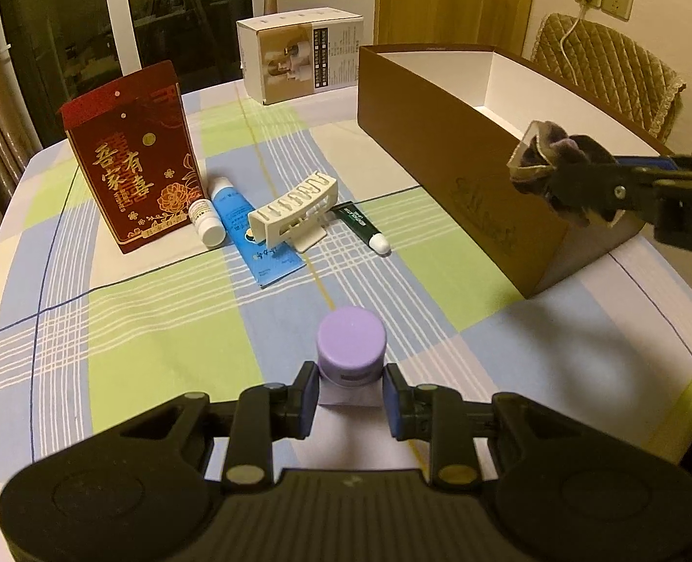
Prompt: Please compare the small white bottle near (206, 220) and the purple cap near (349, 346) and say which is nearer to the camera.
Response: The purple cap is closest.

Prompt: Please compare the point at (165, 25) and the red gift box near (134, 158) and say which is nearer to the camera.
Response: The red gift box near (134, 158) is closest.

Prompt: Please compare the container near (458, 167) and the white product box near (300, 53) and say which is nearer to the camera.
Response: The container is closest.

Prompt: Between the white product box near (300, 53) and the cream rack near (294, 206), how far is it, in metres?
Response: Roughly 0.351 metres.

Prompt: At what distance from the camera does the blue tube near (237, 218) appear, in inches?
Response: Close to 12.9 inches.

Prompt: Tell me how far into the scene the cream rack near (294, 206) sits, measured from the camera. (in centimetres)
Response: That's 30.8 centimetres.

